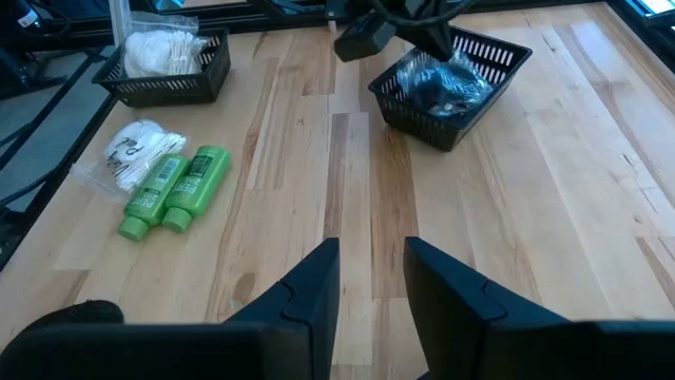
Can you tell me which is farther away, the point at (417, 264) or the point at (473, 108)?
The point at (473, 108) is more distant.
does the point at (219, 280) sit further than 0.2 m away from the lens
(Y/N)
Y.
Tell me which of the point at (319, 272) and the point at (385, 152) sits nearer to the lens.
The point at (319, 272).
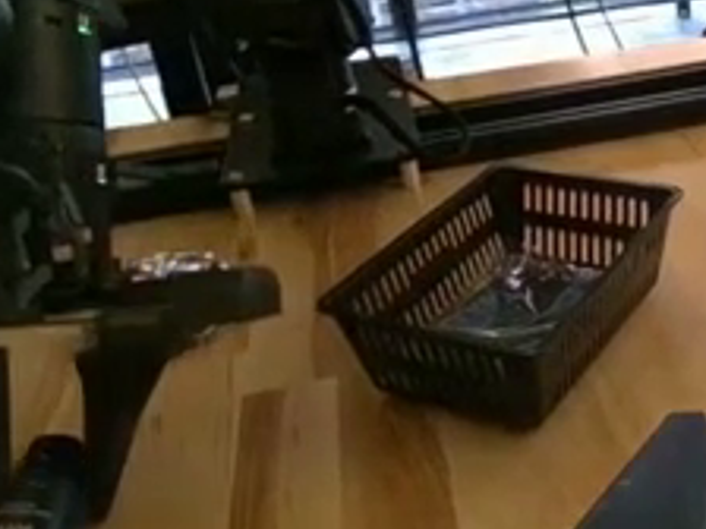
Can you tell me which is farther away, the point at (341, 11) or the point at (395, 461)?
The point at (341, 11) is more distant.
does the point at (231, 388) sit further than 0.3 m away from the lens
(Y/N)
Y.
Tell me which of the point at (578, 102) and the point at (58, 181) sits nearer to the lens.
The point at (58, 181).
